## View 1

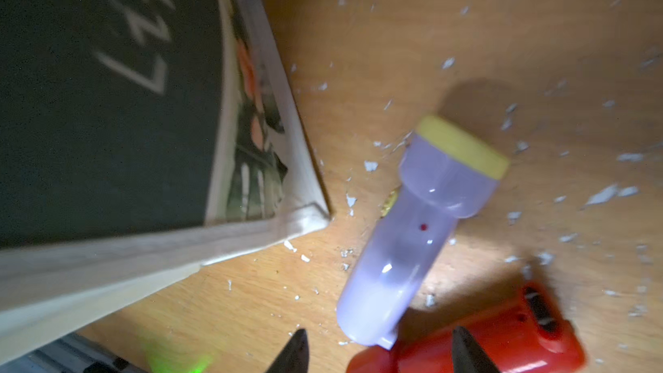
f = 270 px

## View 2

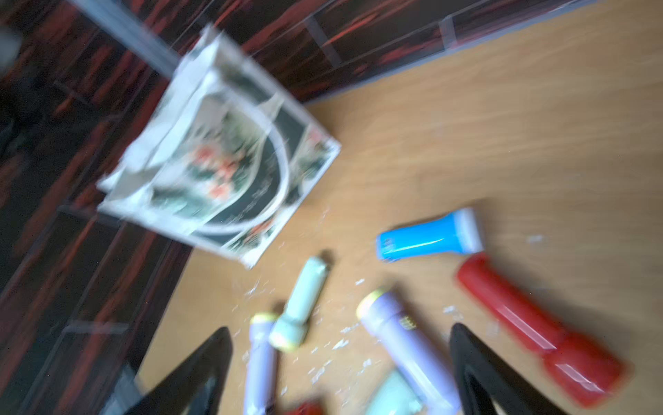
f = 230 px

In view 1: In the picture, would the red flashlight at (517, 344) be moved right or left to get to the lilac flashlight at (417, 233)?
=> left
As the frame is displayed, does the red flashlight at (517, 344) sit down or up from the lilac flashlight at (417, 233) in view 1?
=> down
